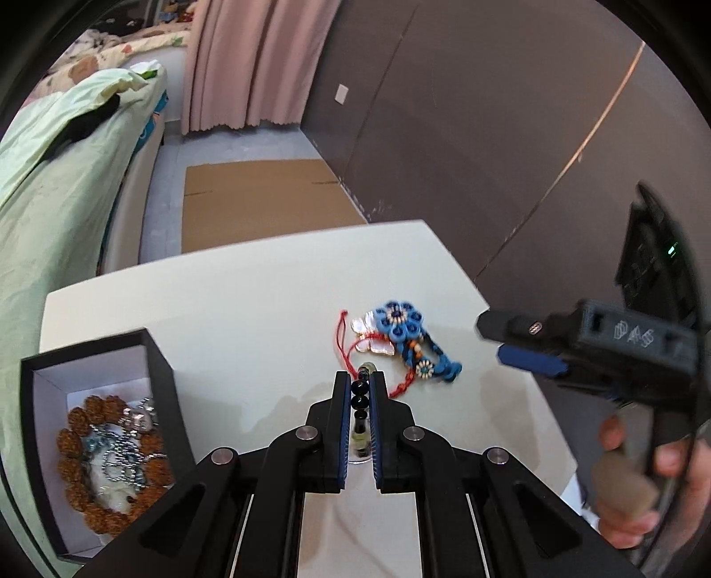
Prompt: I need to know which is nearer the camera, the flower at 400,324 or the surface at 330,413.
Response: the surface at 330,413

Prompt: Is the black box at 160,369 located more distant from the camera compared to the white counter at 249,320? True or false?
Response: false

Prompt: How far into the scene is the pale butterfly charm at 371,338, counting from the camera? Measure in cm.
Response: 21.5 cm

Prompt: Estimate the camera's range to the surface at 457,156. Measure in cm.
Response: 61.7 cm

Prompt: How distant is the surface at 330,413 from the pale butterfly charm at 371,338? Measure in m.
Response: 0.130 m

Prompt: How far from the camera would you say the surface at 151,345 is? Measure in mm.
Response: 110 mm

